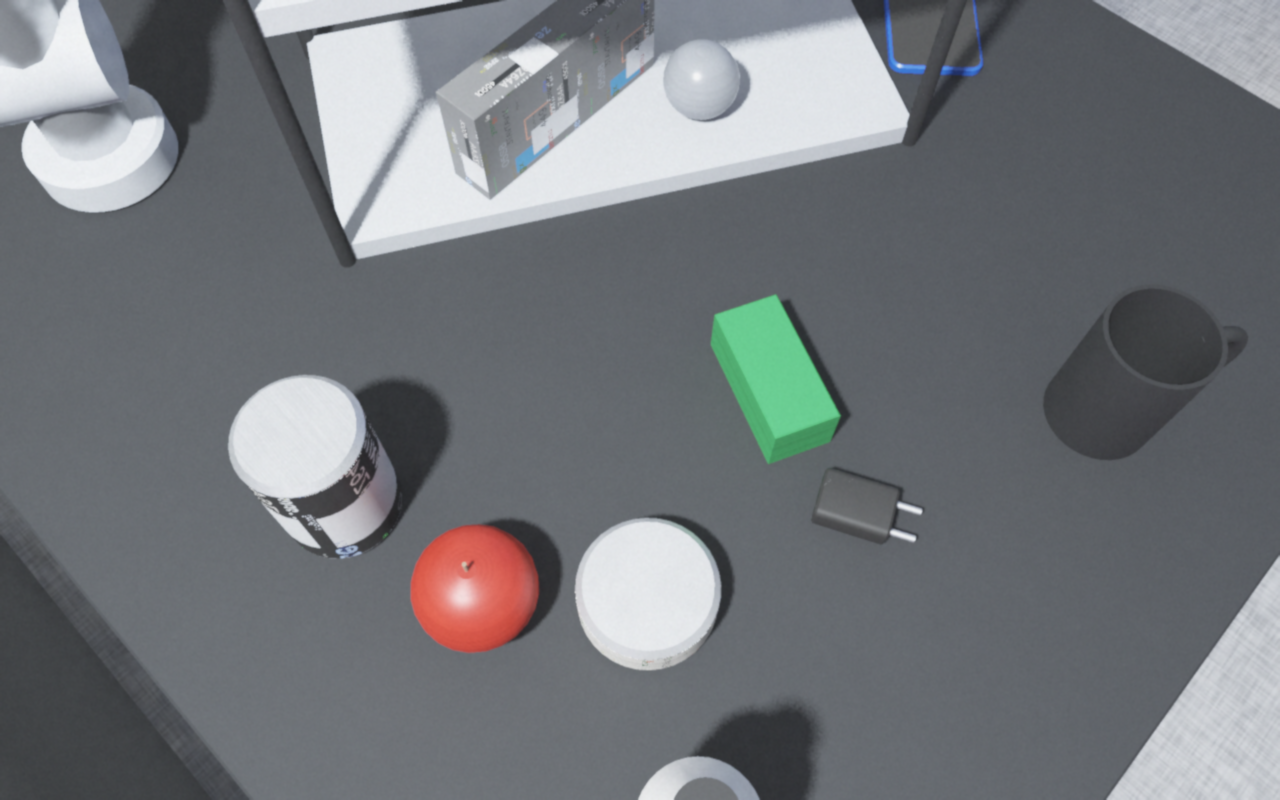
[request] The box at [542, 86] vs the can at [317, 465]: how much deeper into the scene is the first, in centimeters?
[reply] around 15.7 centimeters
[request] What's the range from the camera to the plug at [859, 507], in centimeters?
[reply] around 63.8 centimeters
[request] what is distance of the spot at pixel [615, 580] to the camera
Report lengths in centimeters.
[reply] around 60.1 centimeters
